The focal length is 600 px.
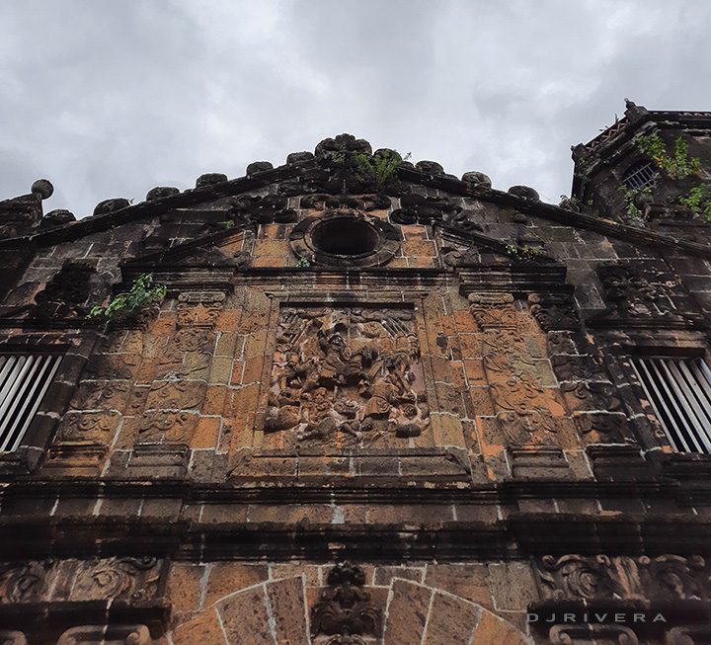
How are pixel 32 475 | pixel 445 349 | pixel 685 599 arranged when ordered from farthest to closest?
pixel 445 349
pixel 32 475
pixel 685 599

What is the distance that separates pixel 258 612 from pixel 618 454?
3725 millimetres

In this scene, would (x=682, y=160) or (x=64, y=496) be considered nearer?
(x=64, y=496)

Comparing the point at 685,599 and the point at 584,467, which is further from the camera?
the point at 584,467

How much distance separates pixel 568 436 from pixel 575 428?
0.15 meters

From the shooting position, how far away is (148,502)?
18.1 feet

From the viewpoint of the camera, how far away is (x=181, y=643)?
473 cm

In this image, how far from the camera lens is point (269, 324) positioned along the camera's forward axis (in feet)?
24.2

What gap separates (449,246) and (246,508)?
491 cm

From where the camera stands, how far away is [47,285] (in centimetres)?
792

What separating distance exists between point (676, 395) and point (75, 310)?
7.41m

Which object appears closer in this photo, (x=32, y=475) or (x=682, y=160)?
(x=32, y=475)

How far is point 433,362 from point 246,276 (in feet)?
9.49

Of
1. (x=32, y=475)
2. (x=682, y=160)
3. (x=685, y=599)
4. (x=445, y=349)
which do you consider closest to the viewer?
(x=685, y=599)

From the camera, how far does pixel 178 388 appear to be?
6.53 meters

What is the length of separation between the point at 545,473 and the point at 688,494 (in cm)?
132

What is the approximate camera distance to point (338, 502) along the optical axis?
5.54 metres

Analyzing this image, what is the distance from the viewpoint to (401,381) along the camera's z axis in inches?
263

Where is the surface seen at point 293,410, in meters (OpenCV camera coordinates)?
(-0.66, 0.94, 6.39)

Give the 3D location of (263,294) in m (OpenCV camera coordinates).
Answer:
(-1.21, -0.36, 7.85)

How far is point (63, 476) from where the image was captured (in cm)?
568

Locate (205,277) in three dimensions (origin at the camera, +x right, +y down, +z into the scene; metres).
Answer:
(-2.01, -0.61, 8.01)

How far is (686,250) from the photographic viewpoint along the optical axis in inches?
344
